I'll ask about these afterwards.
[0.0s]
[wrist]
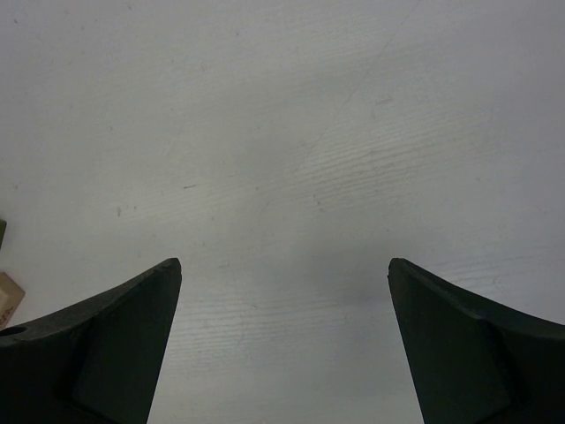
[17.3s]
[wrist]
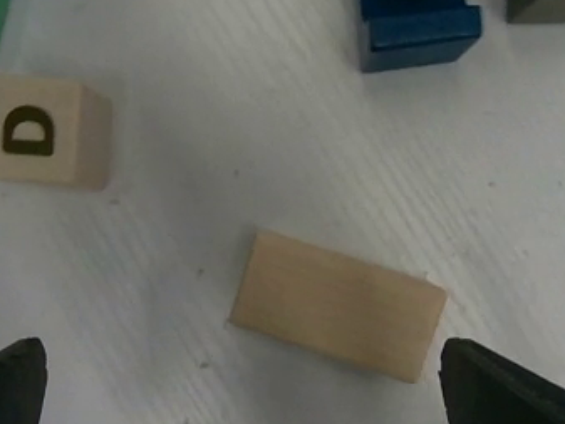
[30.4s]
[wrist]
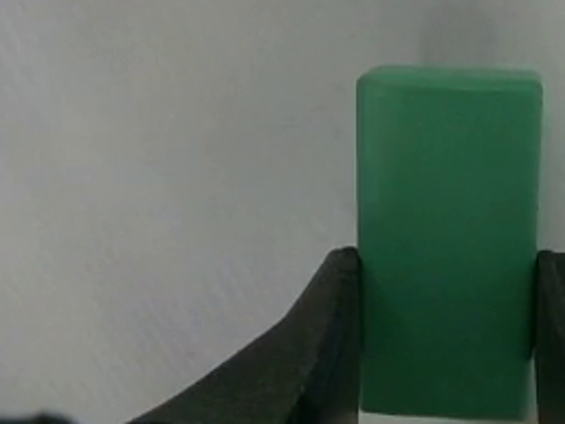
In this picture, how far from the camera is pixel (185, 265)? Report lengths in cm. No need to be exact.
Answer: 18cm
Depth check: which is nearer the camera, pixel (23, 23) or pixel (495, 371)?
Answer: Pixel (495, 371)
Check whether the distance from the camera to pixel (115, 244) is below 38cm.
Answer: Yes
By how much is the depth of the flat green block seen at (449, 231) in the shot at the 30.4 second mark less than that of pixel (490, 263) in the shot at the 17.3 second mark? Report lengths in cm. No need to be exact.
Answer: 7cm
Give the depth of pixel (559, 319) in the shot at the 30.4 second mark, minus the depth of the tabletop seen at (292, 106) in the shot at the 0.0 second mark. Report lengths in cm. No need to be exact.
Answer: -13cm
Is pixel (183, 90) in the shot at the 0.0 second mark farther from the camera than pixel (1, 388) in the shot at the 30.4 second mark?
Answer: Yes
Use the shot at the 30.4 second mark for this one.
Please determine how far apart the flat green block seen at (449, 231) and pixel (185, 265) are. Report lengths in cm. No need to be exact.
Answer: 7cm
